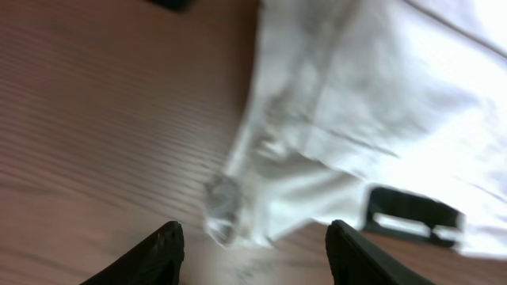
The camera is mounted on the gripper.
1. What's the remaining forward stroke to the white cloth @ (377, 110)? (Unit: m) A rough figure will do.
Around 0.11 m to go.
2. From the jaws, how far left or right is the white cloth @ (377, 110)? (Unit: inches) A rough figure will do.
Maybe 3 in to the right.
